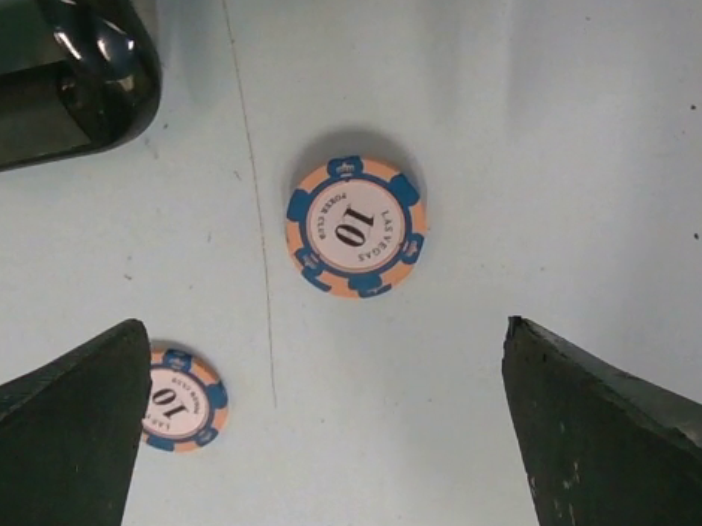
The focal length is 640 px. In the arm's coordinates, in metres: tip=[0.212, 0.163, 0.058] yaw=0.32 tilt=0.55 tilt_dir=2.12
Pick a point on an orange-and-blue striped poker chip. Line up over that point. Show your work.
Orange-and-blue striped poker chip: at (356, 205)
Spot straight below the gripper: (346, 271)
Gap right in the image ≈ 0.003 m
Gap up in the image ≈ 0.020 m
Image right, in the arm's axes = (cos(yaw), sin(yaw)) = (cos(0.32), sin(0.32)) = (0.949, 0.315)
Image up, in the arm's axes = (-sin(yaw), cos(yaw)) = (-0.315, 0.949)
Move = gap right × image right + gap up × image up = 0.003 × (0.949, 0.315) + 0.020 × (-0.315, 0.949) = (-0.003, 0.020) m
Goal = tip + move = (0.212, 0.163) + (-0.003, 0.020) = (0.209, 0.183) m
Distance to move = √((-0.003)² + 0.020²) = 0.02022 m
Lined up before moving (within 0.02 m)? 0.02022 ≥ 0.02, so no
